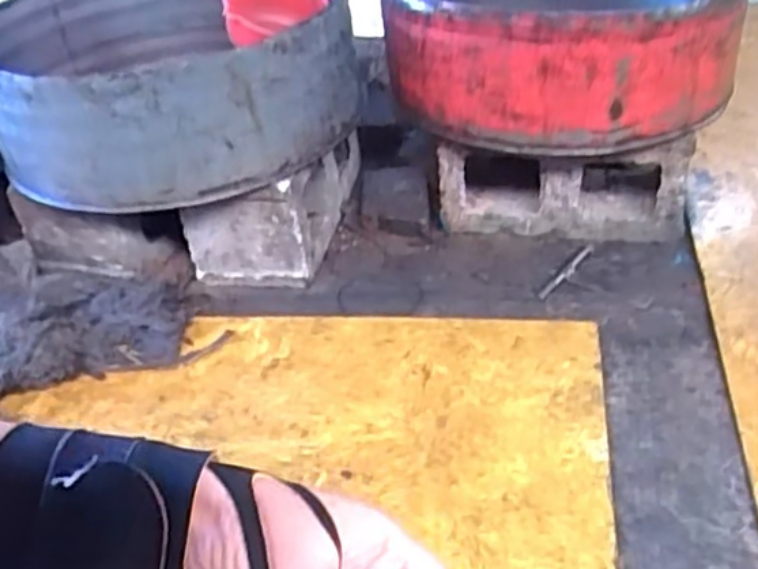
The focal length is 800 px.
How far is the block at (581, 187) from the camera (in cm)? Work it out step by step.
Opposite edges: (438, 195), (687, 187)
Physical size ≈ 38.3 cm
Size in pixels = √((687 − 438)² + (195 − 187)²) = 249 px
Depth = focal length × physical size ÷ size in pixels = 800 × 38.3 ÷ 249 = 123.1 cm
